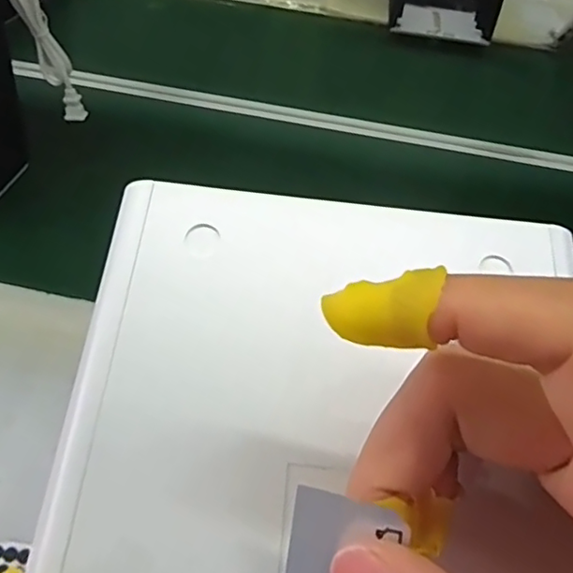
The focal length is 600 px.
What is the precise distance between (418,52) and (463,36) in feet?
0.335

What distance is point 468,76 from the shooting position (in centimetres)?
123.0

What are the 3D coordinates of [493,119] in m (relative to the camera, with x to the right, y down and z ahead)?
(0.462, -0.372, 1.274)

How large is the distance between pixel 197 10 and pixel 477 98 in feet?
2.110

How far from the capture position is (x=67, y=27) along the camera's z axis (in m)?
1.183

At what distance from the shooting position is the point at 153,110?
33.52 inches

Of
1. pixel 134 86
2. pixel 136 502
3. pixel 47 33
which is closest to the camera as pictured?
pixel 136 502

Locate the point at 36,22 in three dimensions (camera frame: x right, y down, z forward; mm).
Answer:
(-286, -301, 642)

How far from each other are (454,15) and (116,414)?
1330 mm

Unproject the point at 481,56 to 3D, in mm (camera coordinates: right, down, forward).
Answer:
(420, -492, 1207)

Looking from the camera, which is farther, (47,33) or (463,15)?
(463,15)

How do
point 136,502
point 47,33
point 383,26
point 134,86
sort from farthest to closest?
point 383,26
point 134,86
point 47,33
point 136,502

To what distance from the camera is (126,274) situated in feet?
0.550

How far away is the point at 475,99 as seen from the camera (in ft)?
4.132

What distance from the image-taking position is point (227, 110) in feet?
2.912

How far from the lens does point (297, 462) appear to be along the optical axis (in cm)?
15.5

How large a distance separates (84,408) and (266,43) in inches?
47.38

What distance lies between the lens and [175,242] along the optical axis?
17.1 centimetres

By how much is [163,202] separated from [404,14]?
1.172m

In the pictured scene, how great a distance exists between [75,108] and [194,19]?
0.590 metres

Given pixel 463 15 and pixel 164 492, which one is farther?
pixel 463 15

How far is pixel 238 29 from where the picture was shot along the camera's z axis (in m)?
1.217
